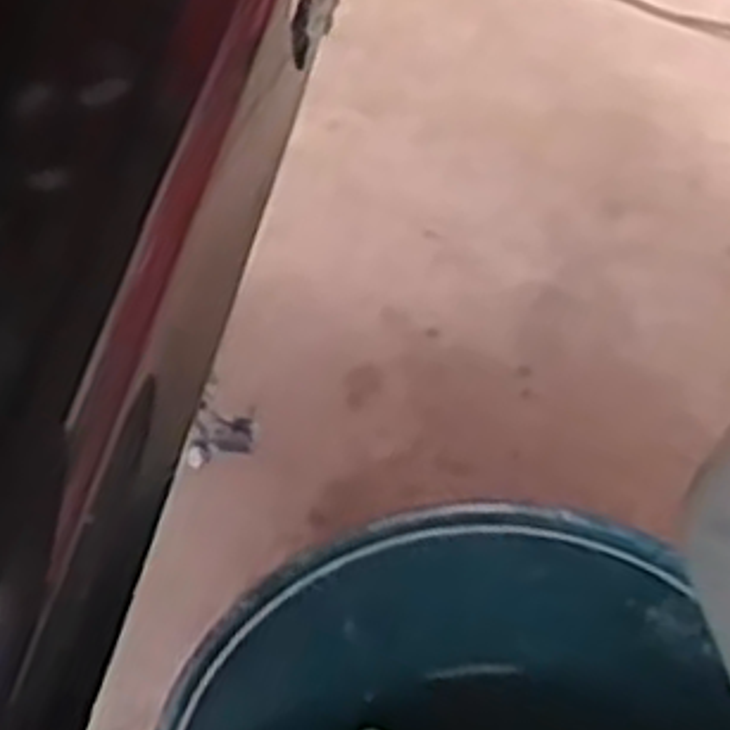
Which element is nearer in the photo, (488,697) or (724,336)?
(488,697)

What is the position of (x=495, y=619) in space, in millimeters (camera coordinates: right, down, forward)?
(70, 136, 779)

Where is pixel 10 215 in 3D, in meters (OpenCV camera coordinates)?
(-0.092, -0.039, 0.375)

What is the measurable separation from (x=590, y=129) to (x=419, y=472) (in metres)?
0.442

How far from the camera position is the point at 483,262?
132.7 centimetres

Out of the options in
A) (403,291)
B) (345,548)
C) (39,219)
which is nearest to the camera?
(39,219)

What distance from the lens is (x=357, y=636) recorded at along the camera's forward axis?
781mm

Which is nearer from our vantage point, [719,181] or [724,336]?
[724,336]

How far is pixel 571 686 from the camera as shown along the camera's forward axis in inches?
31.20

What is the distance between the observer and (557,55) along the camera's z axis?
4.968 ft

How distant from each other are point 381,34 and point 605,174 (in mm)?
334

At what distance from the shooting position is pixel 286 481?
1.155m

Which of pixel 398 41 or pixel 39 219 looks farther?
pixel 398 41

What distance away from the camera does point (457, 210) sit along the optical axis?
137.1 centimetres

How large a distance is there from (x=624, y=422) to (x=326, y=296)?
28.6cm

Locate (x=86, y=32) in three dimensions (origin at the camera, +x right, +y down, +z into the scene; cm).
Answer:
(-8.1, -9.7, 42.4)

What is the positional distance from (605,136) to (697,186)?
103 millimetres

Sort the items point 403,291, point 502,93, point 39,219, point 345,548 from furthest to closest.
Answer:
point 502,93, point 403,291, point 345,548, point 39,219

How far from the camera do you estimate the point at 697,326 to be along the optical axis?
1.243 m

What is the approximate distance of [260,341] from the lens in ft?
4.071

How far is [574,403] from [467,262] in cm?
19.1

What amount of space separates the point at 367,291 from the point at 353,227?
0.097 meters

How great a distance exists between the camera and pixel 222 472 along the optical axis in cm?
114.4
